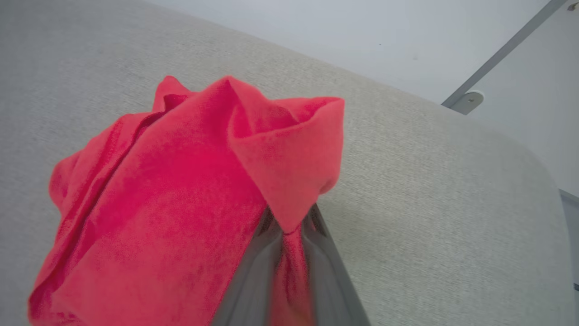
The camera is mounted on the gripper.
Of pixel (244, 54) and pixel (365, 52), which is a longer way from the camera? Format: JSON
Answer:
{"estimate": "pixel (365, 52)"}
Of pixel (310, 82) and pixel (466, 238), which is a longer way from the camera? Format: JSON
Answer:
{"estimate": "pixel (310, 82)"}
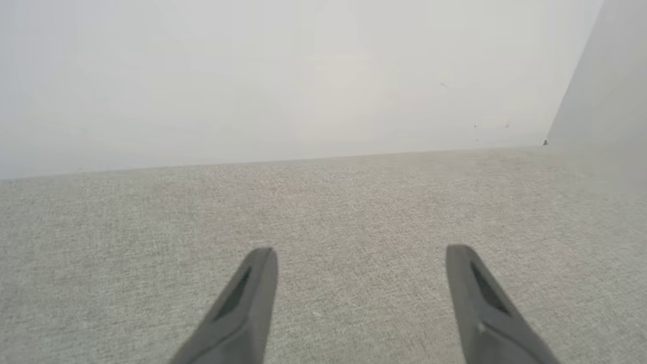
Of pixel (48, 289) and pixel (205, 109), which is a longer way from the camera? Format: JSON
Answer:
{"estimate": "pixel (205, 109)"}
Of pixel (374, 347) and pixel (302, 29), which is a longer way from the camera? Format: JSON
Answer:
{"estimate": "pixel (302, 29)"}
